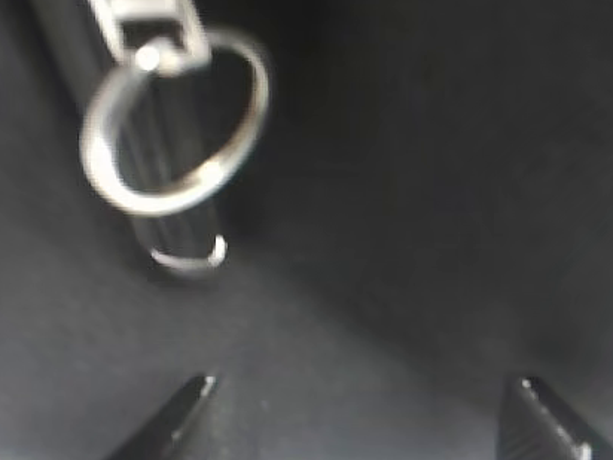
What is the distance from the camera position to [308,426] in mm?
150

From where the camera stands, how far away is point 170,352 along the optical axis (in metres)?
0.142

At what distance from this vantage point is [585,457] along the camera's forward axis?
0.087 meters

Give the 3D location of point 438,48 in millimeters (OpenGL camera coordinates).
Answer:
(18, 25, -101)

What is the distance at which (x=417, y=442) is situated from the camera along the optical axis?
14.9 centimetres

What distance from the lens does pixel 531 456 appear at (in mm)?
97

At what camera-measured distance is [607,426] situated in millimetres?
144

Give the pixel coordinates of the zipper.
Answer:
(164, 109)

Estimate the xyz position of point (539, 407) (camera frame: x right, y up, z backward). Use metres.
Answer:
(0.032, -0.025, -0.100)

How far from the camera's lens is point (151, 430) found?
0.099 meters

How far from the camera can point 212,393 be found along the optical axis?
0.357 ft
